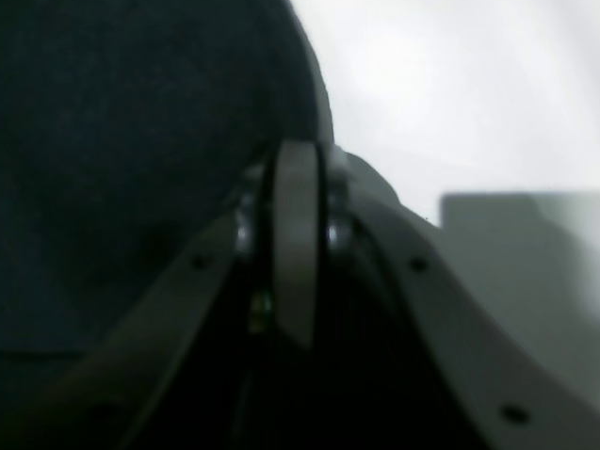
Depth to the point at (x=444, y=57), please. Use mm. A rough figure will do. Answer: approx. 116 millimeters
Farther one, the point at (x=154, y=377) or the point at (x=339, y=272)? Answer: the point at (x=339, y=272)
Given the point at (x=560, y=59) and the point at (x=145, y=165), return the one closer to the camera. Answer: the point at (x=560, y=59)
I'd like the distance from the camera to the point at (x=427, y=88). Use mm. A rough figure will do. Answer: approx. 118 millimeters
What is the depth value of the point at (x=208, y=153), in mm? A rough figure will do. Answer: approx. 134 millimeters
